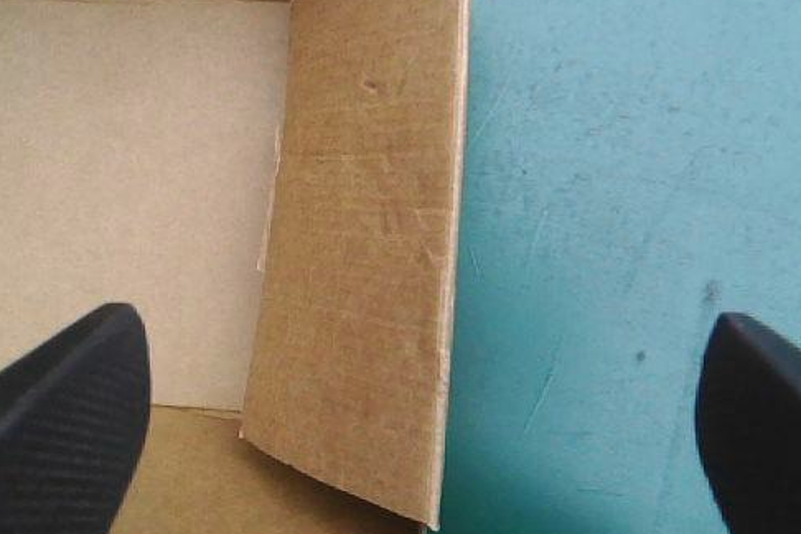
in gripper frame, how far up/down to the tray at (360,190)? Down by 0.036 meters
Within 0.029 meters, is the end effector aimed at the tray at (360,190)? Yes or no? No
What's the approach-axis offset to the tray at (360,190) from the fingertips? 0.147 meters
